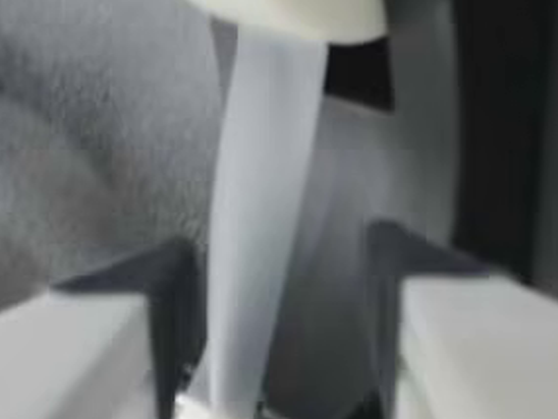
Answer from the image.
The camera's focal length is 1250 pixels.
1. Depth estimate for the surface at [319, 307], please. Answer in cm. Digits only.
19.9
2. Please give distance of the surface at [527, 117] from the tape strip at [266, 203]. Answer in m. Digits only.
0.039
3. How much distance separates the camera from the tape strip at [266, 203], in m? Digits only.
0.178
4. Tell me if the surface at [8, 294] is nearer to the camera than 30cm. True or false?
false
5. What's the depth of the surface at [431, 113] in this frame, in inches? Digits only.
6.8
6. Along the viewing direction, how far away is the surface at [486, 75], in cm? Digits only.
17.2
